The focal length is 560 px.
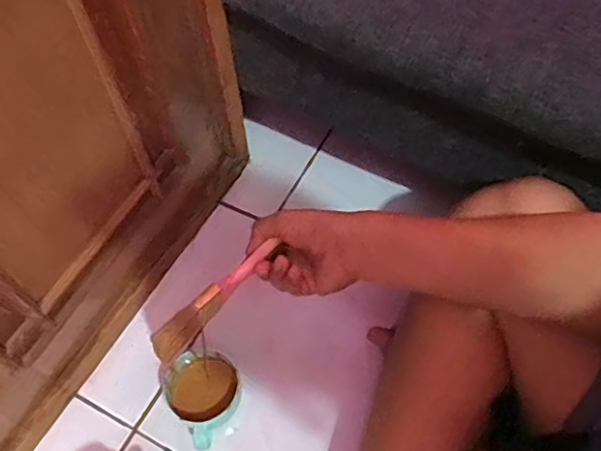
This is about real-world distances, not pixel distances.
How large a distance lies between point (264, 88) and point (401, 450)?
43.4 cm

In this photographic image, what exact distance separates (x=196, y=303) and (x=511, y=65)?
0.345 meters

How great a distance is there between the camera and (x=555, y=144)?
0.496 metres

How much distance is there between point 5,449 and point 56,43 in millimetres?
429

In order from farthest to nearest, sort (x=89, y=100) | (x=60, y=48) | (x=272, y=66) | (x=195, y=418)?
(x=272, y=66) → (x=195, y=418) → (x=89, y=100) → (x=60, y=48)

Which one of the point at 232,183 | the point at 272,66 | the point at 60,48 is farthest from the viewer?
the point at 232,183

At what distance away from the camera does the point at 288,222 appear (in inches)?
21.18

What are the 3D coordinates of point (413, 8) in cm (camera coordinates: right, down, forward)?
(10.4, -20.0, 51.4)

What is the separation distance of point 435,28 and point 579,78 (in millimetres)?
131

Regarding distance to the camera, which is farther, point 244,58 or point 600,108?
point 244,58

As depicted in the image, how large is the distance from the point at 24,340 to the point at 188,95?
0.304 metres

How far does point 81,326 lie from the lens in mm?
643

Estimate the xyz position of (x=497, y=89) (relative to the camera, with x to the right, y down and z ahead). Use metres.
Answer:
(0.170, -0.117, 0.480)

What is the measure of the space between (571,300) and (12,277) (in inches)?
18.15

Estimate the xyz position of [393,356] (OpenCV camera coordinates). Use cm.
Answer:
(8.8, 12.5, 53.2)

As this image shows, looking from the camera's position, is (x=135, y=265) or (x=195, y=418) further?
(x=135, y=265)

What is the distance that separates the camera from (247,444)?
614mm

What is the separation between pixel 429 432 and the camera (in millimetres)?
494

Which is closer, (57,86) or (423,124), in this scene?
(57,86)

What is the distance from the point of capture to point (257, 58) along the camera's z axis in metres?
0.638

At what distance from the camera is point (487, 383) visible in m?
0.479

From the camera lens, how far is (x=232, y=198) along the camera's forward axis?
78.5 centimetres

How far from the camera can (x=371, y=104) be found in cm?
59.8
